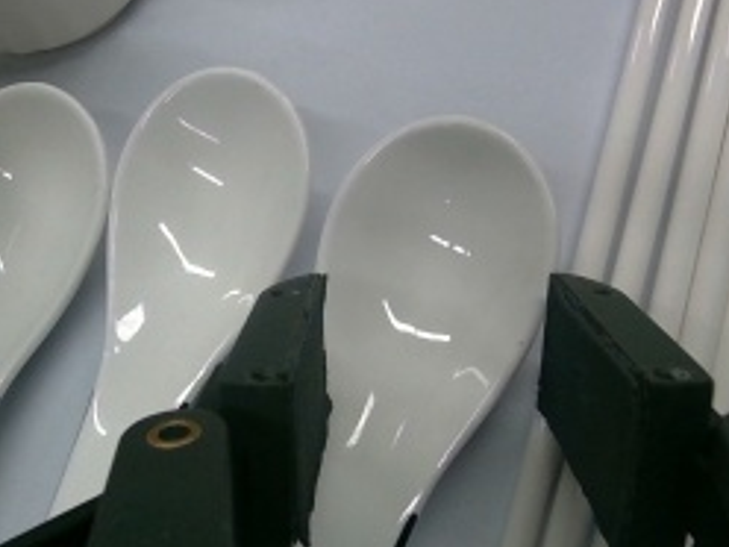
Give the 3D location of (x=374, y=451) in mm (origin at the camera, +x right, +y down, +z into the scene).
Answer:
(2, 32, 114)

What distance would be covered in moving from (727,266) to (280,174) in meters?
0.09

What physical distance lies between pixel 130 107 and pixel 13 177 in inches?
1.52

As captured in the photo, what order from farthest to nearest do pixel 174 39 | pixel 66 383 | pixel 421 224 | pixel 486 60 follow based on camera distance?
pixel 174 39
pixel 486 60
pixel 66 383
pixel 421 224

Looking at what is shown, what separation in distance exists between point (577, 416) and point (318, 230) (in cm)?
7.7

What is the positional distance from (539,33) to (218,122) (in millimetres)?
84

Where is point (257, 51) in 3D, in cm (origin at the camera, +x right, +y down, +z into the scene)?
(-2.9, -6.0, 17.4)

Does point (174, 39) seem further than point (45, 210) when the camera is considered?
Yes

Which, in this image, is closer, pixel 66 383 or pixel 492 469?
pixel 492 469

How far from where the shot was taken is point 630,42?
154 mm

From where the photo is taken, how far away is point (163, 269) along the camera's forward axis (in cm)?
13.2

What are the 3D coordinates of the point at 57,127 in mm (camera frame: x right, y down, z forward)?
(-67, -32, 142)

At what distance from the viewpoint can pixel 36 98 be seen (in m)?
0.14

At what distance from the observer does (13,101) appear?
0.472 ft

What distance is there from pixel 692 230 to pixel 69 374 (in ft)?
0.42

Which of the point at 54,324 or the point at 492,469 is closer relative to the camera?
the point at 492,469

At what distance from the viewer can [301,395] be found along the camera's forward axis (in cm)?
7.5

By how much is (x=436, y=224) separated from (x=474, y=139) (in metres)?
0.01

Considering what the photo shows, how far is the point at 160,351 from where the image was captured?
125 millimetres

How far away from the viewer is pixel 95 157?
0.14 metres

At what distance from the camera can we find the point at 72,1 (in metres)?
0.17

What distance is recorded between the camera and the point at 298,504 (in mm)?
73

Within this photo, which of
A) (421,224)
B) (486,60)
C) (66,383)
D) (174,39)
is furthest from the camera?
(174,39)
